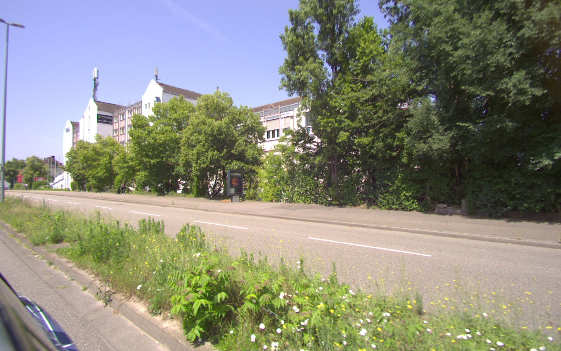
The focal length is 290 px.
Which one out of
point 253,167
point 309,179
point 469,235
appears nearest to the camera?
point 469,235

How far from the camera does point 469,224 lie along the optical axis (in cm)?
1043

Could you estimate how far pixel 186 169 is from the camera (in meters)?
25.4

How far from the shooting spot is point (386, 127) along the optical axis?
631 inches

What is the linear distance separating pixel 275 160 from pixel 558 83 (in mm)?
14333

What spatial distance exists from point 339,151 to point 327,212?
3.29m

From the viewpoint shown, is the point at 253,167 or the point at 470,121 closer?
the point at 470,121

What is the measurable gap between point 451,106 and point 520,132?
2652 mm

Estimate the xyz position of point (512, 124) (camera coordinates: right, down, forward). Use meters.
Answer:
(8.32, -1.72, 10.28)

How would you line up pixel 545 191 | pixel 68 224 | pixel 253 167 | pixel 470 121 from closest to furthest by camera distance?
pixel 68 224 → pixel 545 191 → pixel 470 121 → pixel 253 167

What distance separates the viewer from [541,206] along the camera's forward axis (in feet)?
35.1

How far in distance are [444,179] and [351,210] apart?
4.62 metres

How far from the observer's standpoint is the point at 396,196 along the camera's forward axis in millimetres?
14896

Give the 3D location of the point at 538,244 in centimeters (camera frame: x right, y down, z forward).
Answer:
(692, 180, 769)

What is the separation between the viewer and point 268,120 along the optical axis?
3402 centimetres

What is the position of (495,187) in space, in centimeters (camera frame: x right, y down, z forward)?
(891, 49, 1187)

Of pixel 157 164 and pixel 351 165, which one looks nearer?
pixel 351 165

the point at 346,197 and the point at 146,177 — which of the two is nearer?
the point at 346,197

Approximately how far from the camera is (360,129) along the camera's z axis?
1596 centimetres

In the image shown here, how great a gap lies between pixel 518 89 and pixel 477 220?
15.8 feet

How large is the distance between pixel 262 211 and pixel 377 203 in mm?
6244

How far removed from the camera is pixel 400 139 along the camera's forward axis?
14.0 metres

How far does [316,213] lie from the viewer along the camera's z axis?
48.4ft
